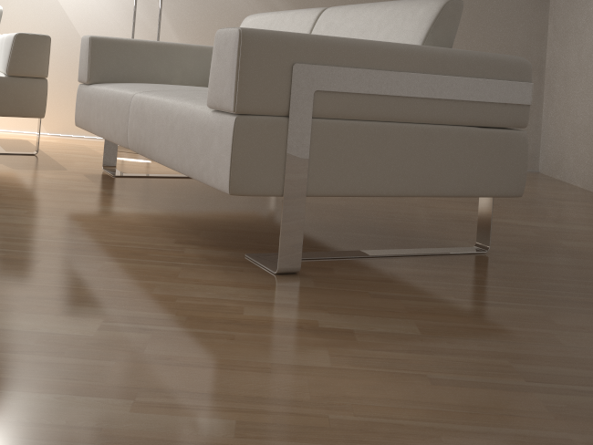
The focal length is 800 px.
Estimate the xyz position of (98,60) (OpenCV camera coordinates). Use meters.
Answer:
(-0.81, -0.65, 3.21)

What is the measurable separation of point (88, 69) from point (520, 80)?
180 cm

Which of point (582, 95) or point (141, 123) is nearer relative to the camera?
point (141, 123)

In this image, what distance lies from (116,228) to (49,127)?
108 inches

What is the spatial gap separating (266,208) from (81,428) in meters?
1.81

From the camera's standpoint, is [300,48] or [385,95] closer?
[300,48]

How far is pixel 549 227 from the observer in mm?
2968

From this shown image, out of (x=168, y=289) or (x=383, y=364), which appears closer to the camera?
(x=383, y=364)

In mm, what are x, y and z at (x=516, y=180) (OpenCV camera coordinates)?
(605, -118, 2241)

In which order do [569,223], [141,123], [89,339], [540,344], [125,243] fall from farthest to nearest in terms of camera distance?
[569,223]
[141,123]
[125,243]
[540,344]
[89,339]

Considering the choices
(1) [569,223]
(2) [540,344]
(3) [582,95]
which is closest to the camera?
(2) [540,344]

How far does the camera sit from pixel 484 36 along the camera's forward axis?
4.81m

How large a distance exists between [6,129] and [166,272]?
3.33 m

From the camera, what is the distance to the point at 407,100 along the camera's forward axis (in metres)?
2.03

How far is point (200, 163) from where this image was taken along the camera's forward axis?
2.01 metres

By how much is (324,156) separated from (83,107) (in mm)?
1602

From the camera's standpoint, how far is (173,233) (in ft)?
7.61

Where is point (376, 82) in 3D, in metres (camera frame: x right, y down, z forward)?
(0.20, -0.34, 1.98)

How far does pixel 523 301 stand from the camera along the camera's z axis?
6.30ft

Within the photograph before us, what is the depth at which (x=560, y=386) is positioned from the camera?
141 cm

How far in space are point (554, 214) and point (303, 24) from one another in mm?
1272

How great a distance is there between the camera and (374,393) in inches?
51.4

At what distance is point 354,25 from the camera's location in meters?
2.58
